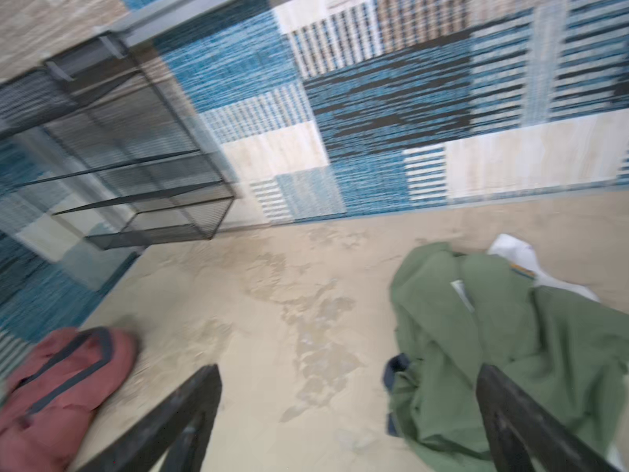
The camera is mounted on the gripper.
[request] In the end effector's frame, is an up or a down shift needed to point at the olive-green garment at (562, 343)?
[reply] down
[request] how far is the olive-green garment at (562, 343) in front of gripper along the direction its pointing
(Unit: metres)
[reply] about 0.099 metres
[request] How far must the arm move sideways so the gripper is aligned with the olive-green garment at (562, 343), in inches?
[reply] right 7.3 inches
